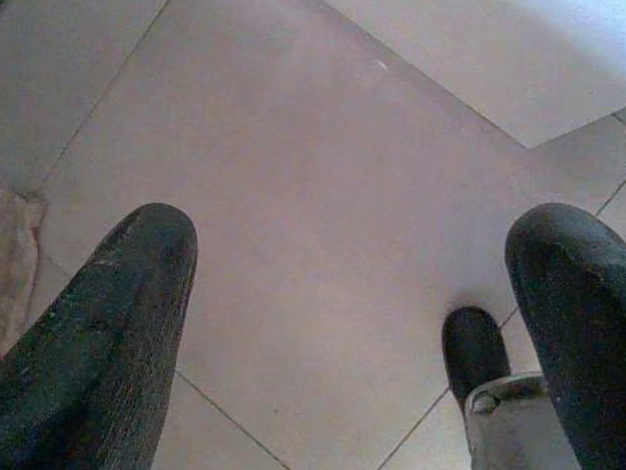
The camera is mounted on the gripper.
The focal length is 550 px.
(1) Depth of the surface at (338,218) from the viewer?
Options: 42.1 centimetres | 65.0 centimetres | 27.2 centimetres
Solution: 65.0 centimetres
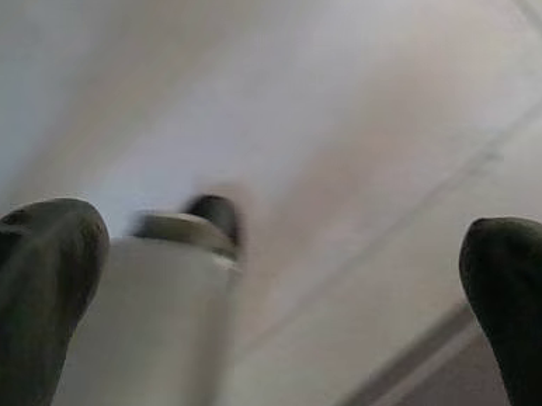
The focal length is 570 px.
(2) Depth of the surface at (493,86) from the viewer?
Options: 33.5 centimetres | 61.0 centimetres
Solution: 61.0 centimetres
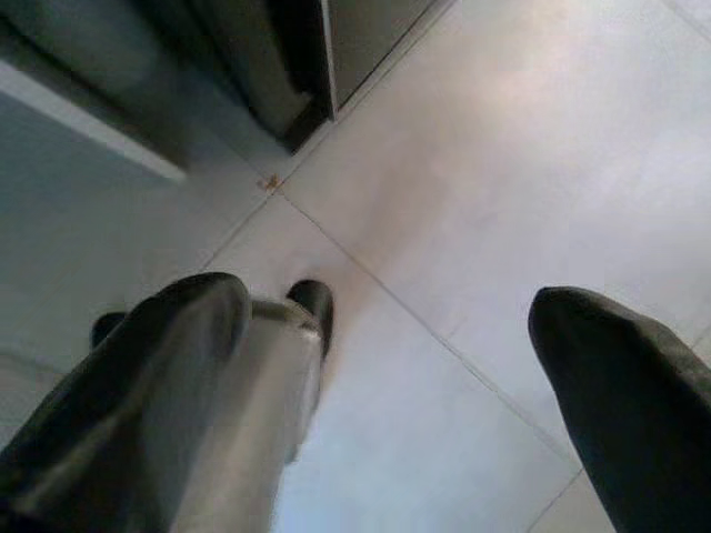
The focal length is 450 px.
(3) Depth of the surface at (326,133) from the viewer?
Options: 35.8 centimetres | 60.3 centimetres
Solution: 60.3 centimetres
